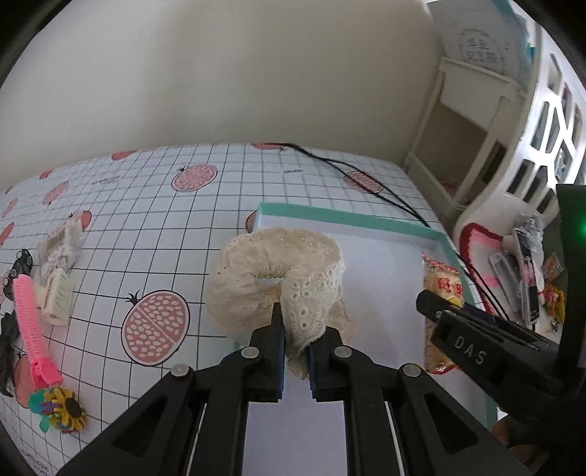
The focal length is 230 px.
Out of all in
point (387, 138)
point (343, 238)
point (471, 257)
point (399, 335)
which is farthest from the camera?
point (387, 138)

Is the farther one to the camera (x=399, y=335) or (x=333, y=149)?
(x=333, y=149)

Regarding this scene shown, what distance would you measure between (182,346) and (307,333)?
0.383ft

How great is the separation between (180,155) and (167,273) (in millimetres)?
239

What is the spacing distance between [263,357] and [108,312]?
0.574 feet

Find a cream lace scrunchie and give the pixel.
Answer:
[271,278]

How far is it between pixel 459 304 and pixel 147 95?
591 millimetres

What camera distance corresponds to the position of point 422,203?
0.333m

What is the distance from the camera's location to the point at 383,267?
0.223 metres

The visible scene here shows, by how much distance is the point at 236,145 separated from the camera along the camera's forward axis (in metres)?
0.360

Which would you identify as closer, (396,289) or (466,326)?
(466,326)

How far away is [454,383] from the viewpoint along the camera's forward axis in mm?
146

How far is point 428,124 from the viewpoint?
0.392 m

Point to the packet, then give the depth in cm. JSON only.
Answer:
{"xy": [441, 289], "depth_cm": 14.2}

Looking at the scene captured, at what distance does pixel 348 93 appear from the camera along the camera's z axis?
37.2 centimetres

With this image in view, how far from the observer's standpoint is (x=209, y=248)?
0.214m

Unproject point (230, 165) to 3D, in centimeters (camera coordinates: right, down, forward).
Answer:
(-9.3, -13.1, 31.3)

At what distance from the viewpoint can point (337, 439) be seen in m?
0.118

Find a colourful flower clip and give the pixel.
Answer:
(61,405)

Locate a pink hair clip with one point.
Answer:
(31, 322)

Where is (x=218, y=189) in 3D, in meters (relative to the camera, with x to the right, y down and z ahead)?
(-0.095, -0.082, 0.275)
